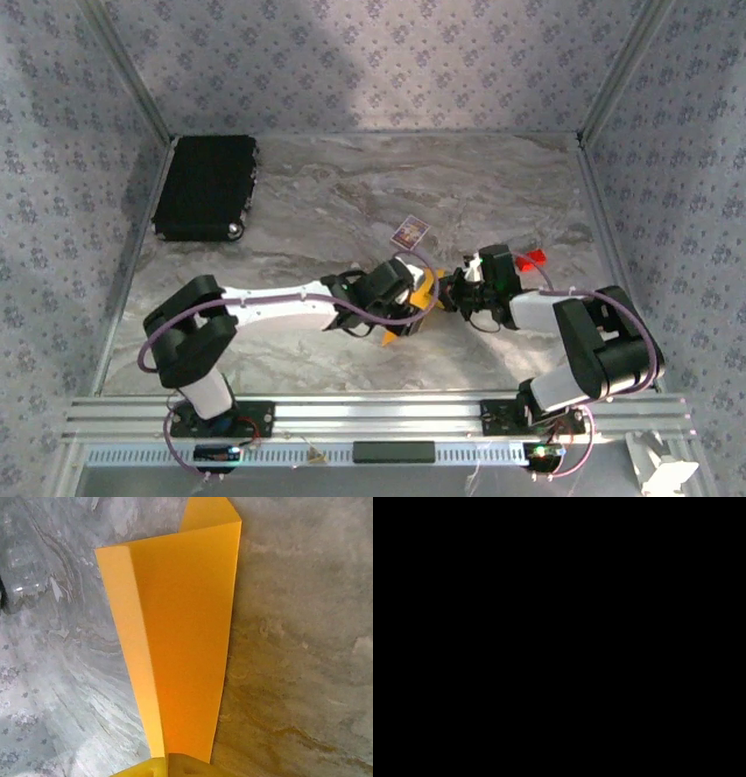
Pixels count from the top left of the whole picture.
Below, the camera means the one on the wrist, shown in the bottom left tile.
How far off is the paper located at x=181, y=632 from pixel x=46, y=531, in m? 0.159 m
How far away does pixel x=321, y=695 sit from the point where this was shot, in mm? 76 mm
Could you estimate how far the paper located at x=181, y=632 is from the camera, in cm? 8.8 cm
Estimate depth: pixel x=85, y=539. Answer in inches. 6.1 in
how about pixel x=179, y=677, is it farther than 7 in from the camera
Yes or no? No
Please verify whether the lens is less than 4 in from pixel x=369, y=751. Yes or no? Yes
